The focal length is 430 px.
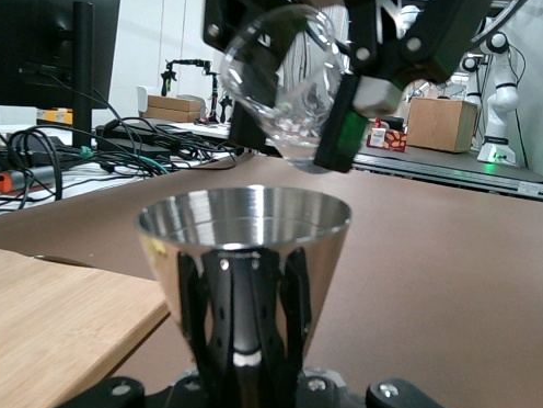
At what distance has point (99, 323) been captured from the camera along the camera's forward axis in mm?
296

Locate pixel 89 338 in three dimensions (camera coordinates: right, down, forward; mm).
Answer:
(-116, 86, 278)

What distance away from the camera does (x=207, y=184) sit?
2.801 ft

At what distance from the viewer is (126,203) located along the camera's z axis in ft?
2.159

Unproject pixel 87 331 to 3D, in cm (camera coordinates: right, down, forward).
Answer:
(-12.1, 8.3, 28.4)

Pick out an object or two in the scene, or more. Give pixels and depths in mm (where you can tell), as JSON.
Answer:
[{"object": "jigger", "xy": [245, 286], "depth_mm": 77}, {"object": "tiny clear glass cup", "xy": [286, 88]}]

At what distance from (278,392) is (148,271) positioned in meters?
0.357

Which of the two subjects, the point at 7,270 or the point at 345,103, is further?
the point at 7,270

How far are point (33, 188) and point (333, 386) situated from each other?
0.669 m

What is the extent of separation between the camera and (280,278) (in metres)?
0.078

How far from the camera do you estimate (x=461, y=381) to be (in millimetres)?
304

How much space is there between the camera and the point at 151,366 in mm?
284

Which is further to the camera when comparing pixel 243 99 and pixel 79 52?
pixel 79 52

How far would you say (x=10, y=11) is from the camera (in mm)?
798

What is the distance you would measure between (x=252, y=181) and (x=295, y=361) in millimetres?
869

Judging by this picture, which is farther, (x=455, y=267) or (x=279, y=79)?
(x=455, y=267)

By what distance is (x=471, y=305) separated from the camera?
43.3cm

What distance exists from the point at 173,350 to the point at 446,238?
0.516 m
